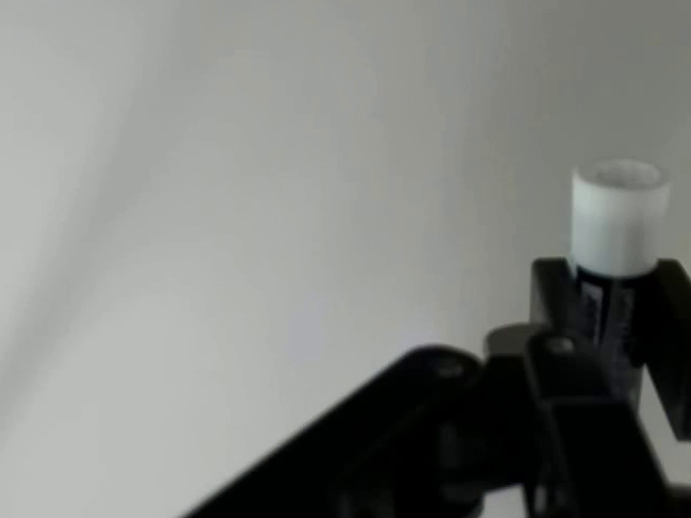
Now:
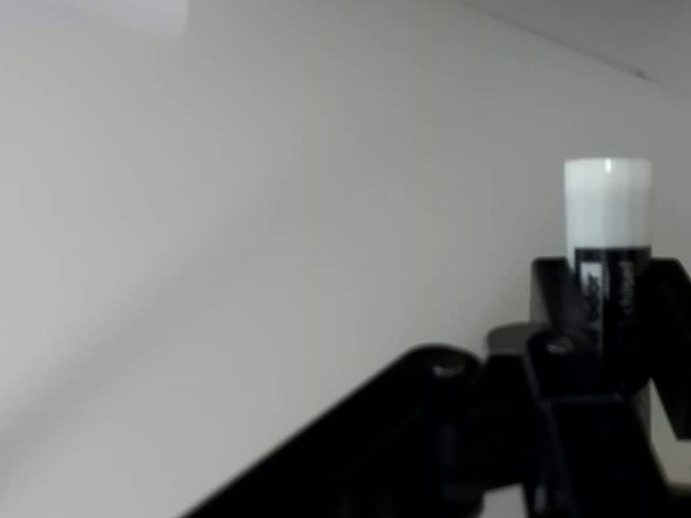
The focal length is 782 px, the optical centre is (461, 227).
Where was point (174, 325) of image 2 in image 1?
[187, 303]
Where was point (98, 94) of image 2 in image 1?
[26, 65]
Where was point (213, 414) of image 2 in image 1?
[249, 378]
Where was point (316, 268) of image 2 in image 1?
[296, 201]
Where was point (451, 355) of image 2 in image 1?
on the gripper
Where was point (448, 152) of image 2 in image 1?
[390, 23]
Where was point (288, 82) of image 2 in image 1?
out of view
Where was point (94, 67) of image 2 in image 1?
[9, 32]
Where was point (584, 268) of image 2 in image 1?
moved
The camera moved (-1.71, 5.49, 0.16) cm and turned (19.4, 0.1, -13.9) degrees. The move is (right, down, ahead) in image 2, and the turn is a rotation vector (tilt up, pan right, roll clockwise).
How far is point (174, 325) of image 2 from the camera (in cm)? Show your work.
Match in image 1: (187, 303)
Lens distortion: small
Corrected for the turn = (187, 303) rotated by (-19.4, -0.1, 13.9) degrees = (118, 510)
Shift in y = 510 - 325 = 185 px
Pixels from centre = 510 - 227 = 283 px
Depth = (focal length · move down - pixels from centre · move ahead) / shift = (782 · 5.49 - 283 · 0.16) / 185 = (4293.18 - 45.28) / 185 = 4247.9 / 185 = 23.0 cm
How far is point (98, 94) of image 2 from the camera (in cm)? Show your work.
Match in image 1: (26, 65)
Lens distortion: small
Corrected for the turn = (26, 65) rotated by (-19.4, -0.1, 13.9) degrees = (57, 233)
Shift in y = 233 - 94 = 139 px
Pixels from centre = 233 - 227 = 6 px
Depth = (focal length · move down - pixels from centre · move ahead) / shift = (782 · 5.49 - 6 · 0.16) / 139 = (4293.18 - 0.96) / 139 = 4292.22 / 139 = 30.9 cm
